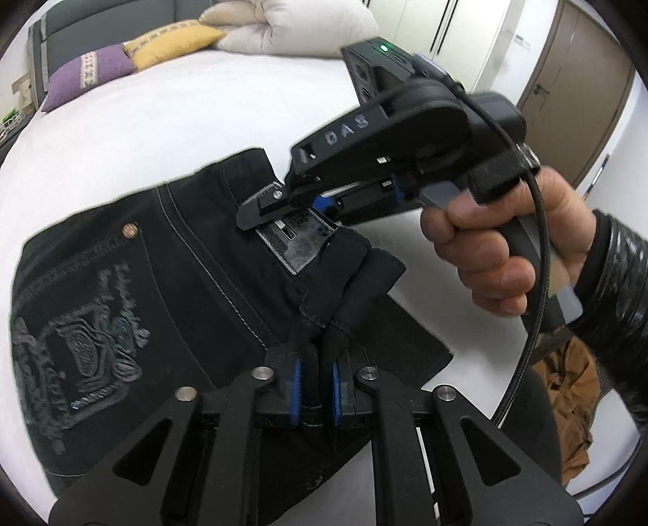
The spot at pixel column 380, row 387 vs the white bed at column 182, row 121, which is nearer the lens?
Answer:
the spot at pixel column 380, row 387
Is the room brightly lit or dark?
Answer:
The room is brightly lit.
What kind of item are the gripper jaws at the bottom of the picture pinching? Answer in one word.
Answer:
Clothing
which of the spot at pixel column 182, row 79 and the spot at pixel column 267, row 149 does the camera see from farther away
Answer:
the spot at pixel column 182, row 79
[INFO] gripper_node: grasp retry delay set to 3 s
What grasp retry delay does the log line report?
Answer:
The log reports a grasp retry delay of 3 s.
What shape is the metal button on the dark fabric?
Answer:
The metal button is round.
